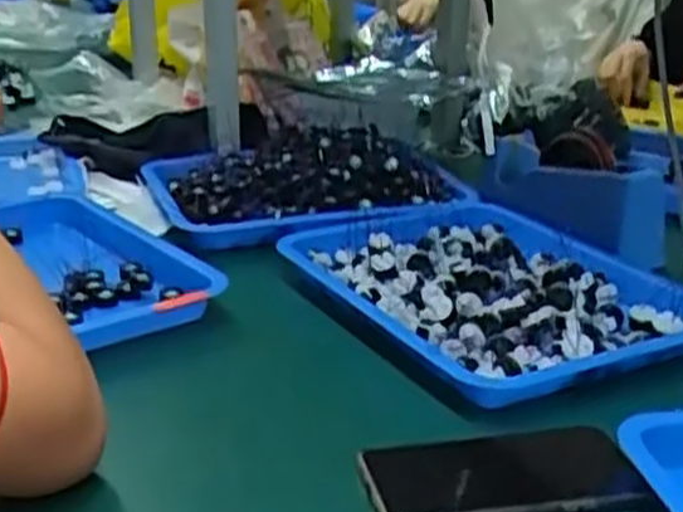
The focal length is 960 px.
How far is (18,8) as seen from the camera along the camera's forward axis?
6.200 ft

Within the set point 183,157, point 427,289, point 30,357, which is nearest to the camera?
point 30,357

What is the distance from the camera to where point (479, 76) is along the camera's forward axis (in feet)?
4.029

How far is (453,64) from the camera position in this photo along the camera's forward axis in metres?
1.258

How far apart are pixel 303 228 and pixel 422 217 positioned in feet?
0.387

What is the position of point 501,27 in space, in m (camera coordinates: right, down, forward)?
(0.218, -0.314, 1.337)

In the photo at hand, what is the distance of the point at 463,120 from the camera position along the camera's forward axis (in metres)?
1.293

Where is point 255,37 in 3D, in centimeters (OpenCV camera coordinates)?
(-12.3, -31.5, 138.3)

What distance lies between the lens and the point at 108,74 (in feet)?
3.946

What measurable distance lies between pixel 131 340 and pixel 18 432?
249mm

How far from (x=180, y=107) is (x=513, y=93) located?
42.9 cm

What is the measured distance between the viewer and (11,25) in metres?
1.837

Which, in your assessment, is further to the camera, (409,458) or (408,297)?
(408,297)

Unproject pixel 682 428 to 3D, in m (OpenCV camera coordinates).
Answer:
(0.210, 0.107, 0.605)

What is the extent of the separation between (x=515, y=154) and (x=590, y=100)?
192 millimetres

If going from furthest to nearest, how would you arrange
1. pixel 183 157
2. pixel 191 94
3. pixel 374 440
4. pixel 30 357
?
pixel 191 94
pixel 183 157
pixel 374 440
pixel 30 357

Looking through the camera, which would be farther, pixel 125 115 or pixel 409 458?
pixel 125 115

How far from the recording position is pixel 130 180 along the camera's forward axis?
3.494 ft

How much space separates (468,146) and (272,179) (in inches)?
15.96

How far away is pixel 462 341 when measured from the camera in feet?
2.355

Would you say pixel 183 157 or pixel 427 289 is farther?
pixel 183 157

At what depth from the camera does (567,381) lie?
68.9 cm

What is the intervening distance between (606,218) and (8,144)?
70.4 centimetres
